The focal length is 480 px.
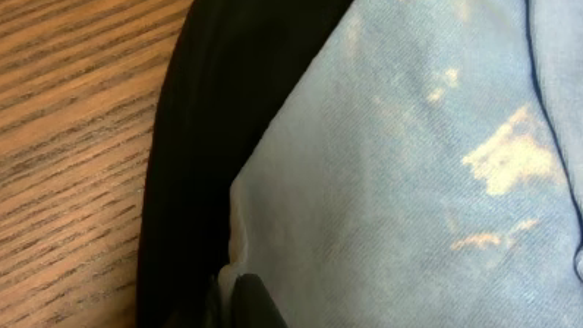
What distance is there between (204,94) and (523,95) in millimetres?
81

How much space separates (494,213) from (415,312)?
0.099ft

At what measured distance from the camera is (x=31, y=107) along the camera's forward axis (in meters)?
0.115

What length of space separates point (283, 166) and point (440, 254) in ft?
0.135

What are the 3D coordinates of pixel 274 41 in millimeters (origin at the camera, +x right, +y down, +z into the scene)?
(-5, -31, 120)

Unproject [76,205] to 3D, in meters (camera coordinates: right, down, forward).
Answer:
(-0.054, 0.011, 0.115)

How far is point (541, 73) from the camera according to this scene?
0.131m

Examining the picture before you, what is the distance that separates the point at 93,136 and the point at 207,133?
0.102 ft

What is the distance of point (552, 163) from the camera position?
4.98 inches

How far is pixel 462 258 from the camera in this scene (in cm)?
11.8

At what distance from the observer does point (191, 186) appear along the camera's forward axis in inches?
4.42

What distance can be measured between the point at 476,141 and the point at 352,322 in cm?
5.2

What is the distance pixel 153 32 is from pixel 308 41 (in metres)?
0.043

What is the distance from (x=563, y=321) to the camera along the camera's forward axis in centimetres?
12.2

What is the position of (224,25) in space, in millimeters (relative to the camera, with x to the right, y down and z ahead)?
(-17, -35, 117)

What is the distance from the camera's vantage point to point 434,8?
12.3cm

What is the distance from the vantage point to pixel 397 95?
0.394ft

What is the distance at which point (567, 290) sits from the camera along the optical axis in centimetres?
12.3
